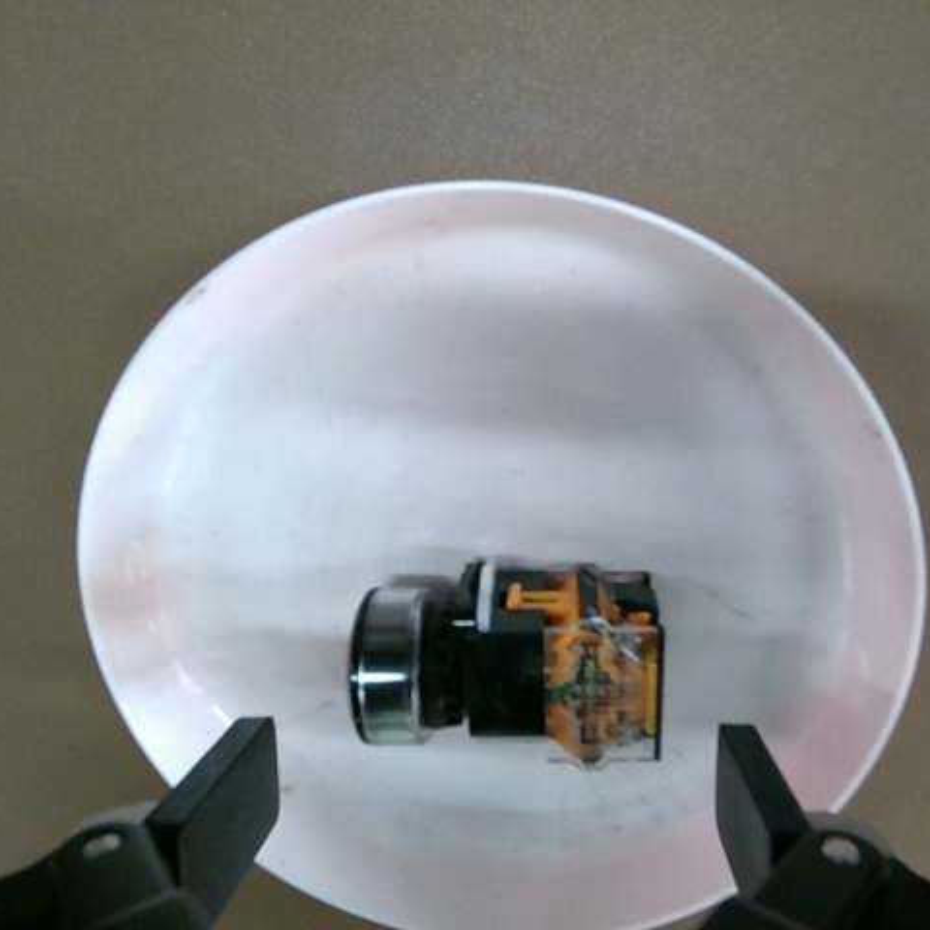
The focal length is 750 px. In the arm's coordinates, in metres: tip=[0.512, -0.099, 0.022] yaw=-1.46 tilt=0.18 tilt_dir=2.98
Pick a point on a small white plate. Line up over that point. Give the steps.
Small white plate: pixel (438, 376)
Going straight down, the gripper lands at: (503, 741)
Error right in the image ≈ -0.014 m
Error up in the image ≈ 0.076 m
Image right, in the arm's axes = (cos(yaw), sin(yaw)) = (cos(-1.46), sin(-1.46)) = (0.111, -0.994)
Image up, in the arm's axes = (-sin(yaw), cos(yaw)) = (0.994, 0.111)
Move = error right × image right + error up × image up = -0.014 × (0.111, -0.994) + 0.076 × (0.994, 0.111) = (0.074, 0.022) m
New position = tip + move = (0.512, -0.099) + (0.074, 0.022) = (0.586, -0.077) m
Length of the move = √(0.074² + 0.022²) = 0.077 m
Already lined up (within 0.02 m)? 0.077 ≥ 0.02, so no
